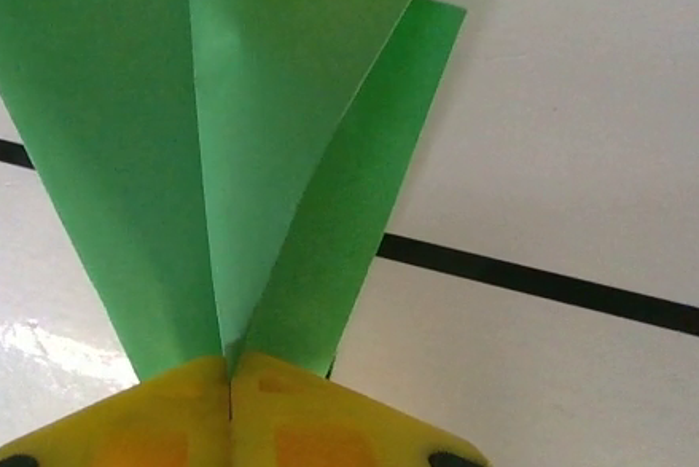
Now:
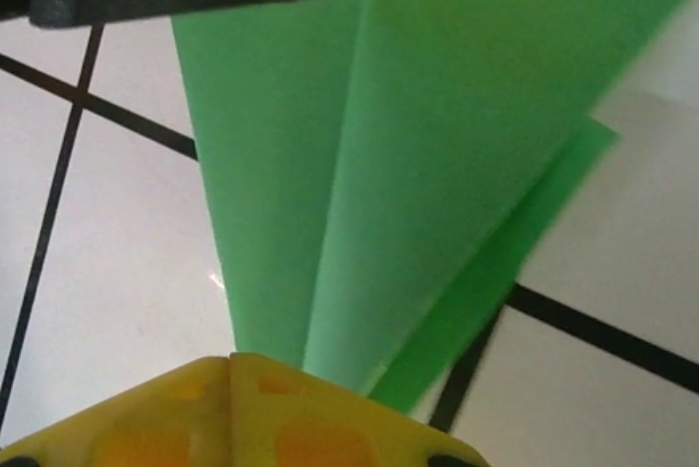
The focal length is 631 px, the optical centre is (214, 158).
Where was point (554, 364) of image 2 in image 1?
[423, 304]
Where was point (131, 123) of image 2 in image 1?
out of view
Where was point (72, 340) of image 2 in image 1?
out of view
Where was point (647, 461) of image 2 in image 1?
[519, 378]
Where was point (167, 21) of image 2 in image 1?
out of view
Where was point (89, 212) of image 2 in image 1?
out of view
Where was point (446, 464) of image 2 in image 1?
on the gripper
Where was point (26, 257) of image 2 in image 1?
out of view
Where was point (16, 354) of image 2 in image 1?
out of view
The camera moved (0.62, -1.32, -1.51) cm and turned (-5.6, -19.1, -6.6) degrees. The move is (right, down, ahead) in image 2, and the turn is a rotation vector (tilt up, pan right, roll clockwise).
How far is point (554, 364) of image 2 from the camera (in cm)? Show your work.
Same point in image 1: (423, 304)
Lens distortion: small
With the camera's turn undone = (423, 304) rotated by (5.6, 19.1, 6.6) degrees = (669, 301)
Shift in x = 669 - 554 = 115 px
Pixels from centre = 669 - 214 = 455 px
Depth = (focal length · move right - pixels from centre · move ahead) / shift = (631 · 0.62 - 455 · (-1.51)) / 115 = (391.22 - (-687.05)) / 115 = 1078.27 / 115 = 9.4 cm
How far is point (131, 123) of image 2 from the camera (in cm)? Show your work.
Same point in image 1: out of view, so can't triangulate
Depth ≈ 14.3 cm
